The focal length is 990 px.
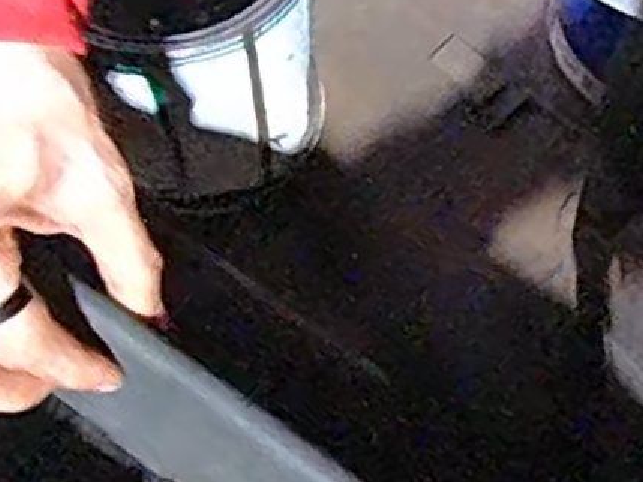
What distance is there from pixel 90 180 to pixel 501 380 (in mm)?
404

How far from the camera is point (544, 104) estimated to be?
0.69m

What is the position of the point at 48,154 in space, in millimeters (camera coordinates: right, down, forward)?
(-81, -26, 299)

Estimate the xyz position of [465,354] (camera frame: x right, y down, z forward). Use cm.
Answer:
(9.7, 7.6, 66.0)

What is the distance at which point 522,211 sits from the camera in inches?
26.74

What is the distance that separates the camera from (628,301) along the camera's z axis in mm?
526

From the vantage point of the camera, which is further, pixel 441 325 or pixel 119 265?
pixel 441 325

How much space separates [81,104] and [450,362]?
0.41 m

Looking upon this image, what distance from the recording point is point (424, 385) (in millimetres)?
658

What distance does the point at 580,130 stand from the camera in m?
0.68

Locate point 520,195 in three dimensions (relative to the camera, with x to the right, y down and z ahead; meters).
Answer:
(0.139, -0.032, 0.682)

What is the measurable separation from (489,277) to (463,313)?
0.100 feet

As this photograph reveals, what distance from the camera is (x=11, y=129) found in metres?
0.29

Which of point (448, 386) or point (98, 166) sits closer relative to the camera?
point (98, 166)

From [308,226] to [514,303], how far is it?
0.495 ft

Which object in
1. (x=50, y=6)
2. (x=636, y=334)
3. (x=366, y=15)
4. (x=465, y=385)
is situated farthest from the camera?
(x=366, y=15)

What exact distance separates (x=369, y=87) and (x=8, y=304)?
1.493ft

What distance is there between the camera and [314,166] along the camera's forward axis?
69.0cm

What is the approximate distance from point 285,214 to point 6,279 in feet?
1.33

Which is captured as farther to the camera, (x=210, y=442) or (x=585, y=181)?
(x=585, y=181)

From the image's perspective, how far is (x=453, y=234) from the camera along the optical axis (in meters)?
0.68

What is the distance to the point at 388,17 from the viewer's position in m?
0.72

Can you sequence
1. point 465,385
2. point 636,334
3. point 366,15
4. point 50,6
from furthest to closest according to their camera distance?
1. point 366,15
2. point 465,385
3. point 636,334
4. point 50,6
